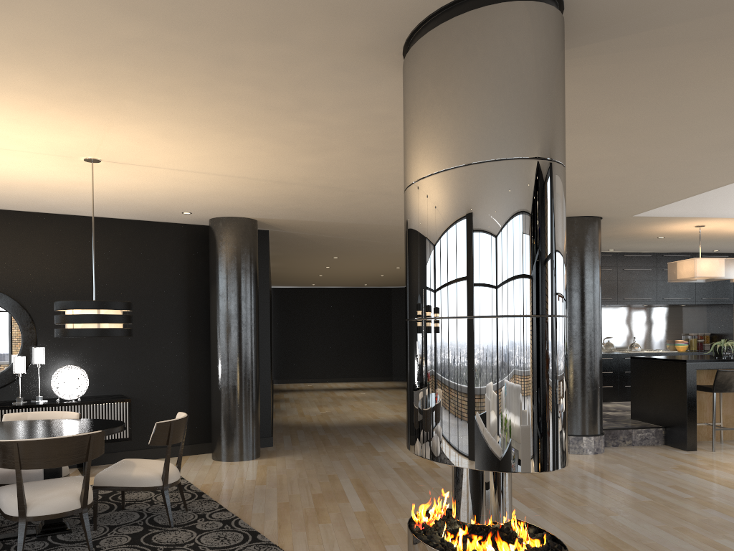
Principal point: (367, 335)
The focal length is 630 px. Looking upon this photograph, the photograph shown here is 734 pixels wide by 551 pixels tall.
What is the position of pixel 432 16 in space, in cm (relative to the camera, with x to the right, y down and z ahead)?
(27, -132, 261)

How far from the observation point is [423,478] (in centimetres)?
619

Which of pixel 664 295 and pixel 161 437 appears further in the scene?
pixel 664 295

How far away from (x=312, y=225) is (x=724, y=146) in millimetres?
4514

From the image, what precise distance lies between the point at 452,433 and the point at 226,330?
4.94 metres

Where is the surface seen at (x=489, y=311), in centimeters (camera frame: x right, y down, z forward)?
(47, -10, 242)

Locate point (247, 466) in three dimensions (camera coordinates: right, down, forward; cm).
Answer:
(-128, 140, 681)

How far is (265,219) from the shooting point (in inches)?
287

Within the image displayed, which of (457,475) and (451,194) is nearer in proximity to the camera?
(451,194)

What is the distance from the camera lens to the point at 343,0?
98.0 inches

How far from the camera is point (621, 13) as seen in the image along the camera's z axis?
8.57 feet

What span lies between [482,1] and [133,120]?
2.35 metres

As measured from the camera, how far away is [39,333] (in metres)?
6.68

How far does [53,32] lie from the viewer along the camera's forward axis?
273cm

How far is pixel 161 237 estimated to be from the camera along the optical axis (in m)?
7.32

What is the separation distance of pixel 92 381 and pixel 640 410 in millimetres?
6775

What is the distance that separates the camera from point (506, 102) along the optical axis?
2.39 m

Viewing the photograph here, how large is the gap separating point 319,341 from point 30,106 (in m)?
14.6

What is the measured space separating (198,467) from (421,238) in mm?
4944

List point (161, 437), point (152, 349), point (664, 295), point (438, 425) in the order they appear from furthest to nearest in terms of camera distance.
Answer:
point (664, 295), point (152, 349), point (161, 437), point (438, 425)

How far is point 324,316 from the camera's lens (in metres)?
18.1

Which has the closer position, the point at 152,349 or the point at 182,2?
the point at 182,2

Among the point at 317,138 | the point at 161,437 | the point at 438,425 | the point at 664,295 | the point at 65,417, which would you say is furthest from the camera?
the point at 664,295
